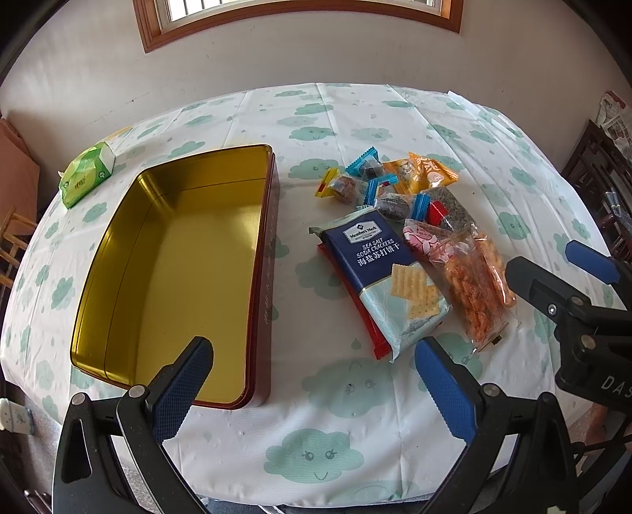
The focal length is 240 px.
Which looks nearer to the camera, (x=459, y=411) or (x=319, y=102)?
(x=459, y=411)

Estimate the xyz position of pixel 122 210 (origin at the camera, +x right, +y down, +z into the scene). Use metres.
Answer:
(-0.212, -0.065, 0.202)

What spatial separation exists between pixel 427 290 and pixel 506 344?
10.6 centimetres

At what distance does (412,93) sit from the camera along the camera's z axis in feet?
1.440

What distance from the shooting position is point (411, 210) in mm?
213

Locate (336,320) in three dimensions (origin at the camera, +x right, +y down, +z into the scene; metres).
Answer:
(0.017, 0.039, 0.185)

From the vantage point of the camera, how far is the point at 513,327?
169 millimetres

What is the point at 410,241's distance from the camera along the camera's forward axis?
18.6 centimetres

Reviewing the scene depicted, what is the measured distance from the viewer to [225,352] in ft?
0.577

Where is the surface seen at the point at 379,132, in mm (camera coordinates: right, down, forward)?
(99, -210, 324)

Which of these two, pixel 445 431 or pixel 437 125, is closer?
pixel 445 431

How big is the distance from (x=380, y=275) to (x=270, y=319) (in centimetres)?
8.7

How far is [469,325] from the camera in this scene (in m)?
0.162

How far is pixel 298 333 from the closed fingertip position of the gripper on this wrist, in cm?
5.3

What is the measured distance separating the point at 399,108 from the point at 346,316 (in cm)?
42.3

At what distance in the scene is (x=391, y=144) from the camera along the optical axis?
1.002ft

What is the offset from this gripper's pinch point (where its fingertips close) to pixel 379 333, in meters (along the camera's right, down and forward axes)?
(0.046, 0.011, 0.033)

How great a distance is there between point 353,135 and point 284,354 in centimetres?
30.8

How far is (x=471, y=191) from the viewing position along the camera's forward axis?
10.10 inches

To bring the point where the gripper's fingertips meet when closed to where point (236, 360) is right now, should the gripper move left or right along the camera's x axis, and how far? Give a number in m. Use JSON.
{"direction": "left", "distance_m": 0.060}

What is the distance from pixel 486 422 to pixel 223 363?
17.6 cm

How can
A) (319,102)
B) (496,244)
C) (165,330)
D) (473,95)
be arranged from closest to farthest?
(165,330) < (496,244) < (319,102) < (473,95)

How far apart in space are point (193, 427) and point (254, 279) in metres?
0.128

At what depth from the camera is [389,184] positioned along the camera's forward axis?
0.237 meters

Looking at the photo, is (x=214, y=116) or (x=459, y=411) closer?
(x=459, y=411)

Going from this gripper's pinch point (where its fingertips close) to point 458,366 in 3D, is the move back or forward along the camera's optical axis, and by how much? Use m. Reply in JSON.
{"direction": "back", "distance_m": 0.053}

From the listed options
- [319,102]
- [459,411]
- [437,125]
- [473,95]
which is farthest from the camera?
[473,95]
